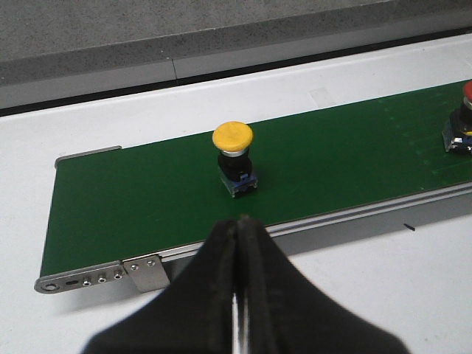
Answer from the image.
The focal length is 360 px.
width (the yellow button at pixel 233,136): 1.5 inches
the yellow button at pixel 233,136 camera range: 12.7 inches
